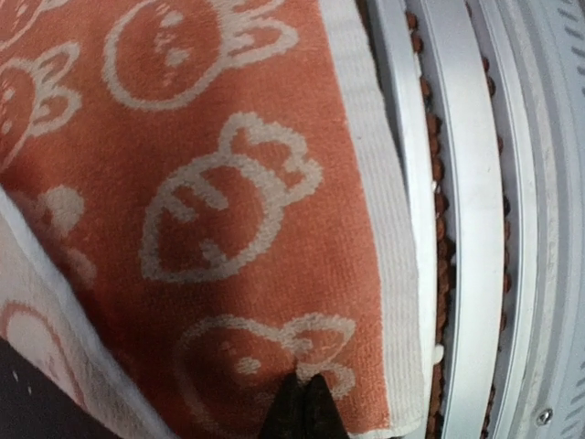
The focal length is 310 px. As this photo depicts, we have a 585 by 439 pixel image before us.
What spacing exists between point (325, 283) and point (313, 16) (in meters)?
0.09

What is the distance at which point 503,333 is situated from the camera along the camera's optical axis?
0.322 feet

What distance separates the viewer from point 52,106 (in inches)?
3.13

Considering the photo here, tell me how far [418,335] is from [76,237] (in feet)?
0.38

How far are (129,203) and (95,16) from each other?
0.248 feet

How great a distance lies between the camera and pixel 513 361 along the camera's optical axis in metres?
0.10

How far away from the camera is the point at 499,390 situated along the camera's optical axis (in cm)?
10.0

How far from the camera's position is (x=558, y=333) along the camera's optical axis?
98mm

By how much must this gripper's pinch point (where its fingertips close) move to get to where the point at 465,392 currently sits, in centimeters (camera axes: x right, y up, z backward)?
(6.5, -1.2, -0.5)

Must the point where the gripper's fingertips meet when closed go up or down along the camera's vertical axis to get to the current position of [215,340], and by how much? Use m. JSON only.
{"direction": "up", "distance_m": 0.020}

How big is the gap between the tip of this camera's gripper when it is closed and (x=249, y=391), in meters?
0.02

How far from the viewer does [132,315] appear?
8.4cm

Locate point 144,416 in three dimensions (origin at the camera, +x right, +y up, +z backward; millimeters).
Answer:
(-54, -66, -85)

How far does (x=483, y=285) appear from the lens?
3.76 inches

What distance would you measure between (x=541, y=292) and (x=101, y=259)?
161 millimetres

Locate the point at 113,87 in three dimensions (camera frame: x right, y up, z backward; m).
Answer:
(-0.061, 0.047, -0.081)

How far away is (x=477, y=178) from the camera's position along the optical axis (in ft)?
0.30

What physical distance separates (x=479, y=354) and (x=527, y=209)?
0.190 ft

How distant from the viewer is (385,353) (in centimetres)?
8.7

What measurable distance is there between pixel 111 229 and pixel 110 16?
78 millimetres

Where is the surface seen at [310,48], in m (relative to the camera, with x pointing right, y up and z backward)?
(0.003, 0.057, -0.086)

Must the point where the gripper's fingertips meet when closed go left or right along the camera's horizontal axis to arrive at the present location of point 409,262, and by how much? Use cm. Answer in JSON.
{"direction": "right", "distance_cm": 3.3}
